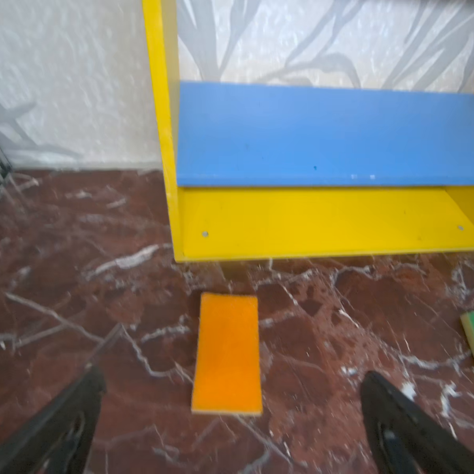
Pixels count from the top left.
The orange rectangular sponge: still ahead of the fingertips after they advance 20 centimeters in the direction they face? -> no
